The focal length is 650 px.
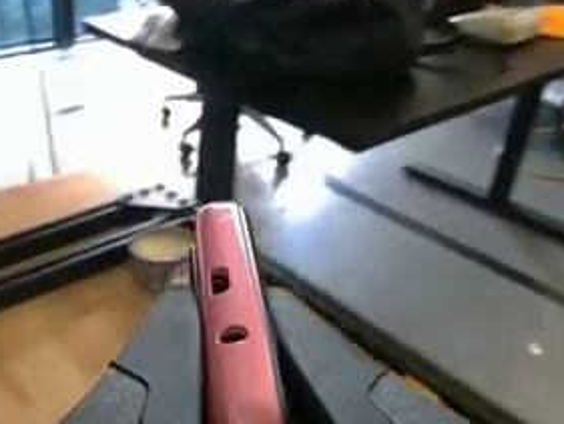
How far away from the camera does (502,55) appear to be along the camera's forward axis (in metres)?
1.40

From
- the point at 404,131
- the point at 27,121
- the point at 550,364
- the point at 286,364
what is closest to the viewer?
the point at 286,364

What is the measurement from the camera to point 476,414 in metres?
0.47

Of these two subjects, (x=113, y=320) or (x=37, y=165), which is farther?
(x=37, y=165)

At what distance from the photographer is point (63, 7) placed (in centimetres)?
352.7

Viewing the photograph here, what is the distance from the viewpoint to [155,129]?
284.2 cm

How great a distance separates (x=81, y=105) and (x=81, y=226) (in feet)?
8.34

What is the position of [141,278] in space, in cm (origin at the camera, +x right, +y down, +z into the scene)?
(-12.5, 5.8, 56.0)

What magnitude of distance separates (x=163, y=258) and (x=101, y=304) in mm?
66

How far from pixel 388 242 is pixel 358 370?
217.4 centimetres

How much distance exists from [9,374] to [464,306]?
1.67m

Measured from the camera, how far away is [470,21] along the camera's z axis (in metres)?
1.44

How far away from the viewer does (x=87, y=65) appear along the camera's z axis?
3468 mm

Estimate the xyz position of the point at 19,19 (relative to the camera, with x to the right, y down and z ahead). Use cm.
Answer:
(-143.6, -105.6, 335.9)

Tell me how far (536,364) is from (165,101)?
1970 mm

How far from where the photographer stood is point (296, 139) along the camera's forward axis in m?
2.88

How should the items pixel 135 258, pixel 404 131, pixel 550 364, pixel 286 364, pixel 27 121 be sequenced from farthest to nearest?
1. pixel 27 121
2. pixel 550 364
3. pixel 404 131
4. pixel 135 258
5. pixel 286 364

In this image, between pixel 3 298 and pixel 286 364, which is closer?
pixel 286 364

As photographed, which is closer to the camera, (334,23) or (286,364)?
(286,364)

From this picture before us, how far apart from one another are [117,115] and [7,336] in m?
2.56

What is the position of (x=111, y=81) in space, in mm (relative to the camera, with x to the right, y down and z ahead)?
(-897, -683, 3299)

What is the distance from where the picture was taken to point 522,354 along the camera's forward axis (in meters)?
1.81

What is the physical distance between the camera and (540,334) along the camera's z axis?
1.90 metres
